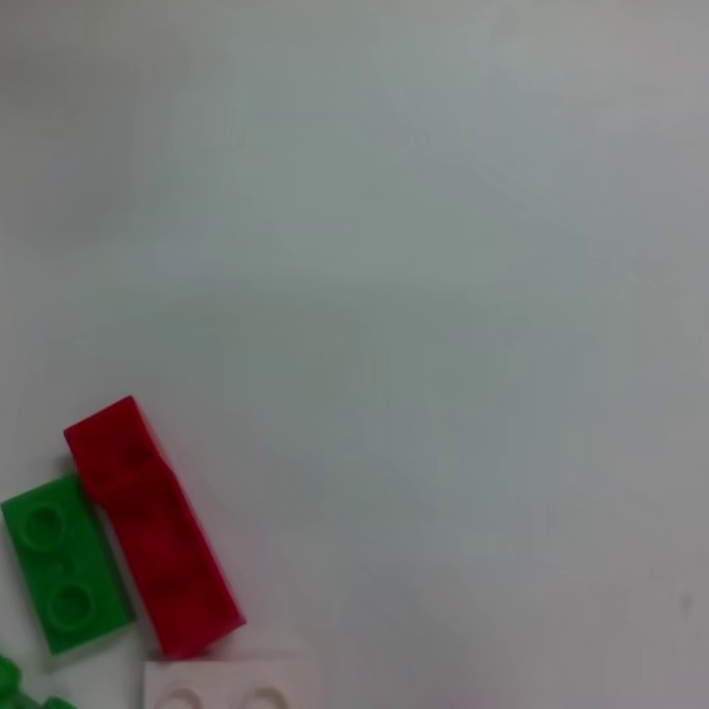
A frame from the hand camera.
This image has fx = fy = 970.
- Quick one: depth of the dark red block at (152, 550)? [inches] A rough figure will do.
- ~7 inches
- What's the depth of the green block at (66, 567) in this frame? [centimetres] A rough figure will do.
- ~18 centimetres
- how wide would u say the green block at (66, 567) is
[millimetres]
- ~17 millimetres
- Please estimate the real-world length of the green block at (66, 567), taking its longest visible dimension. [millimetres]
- ~30 millimetres
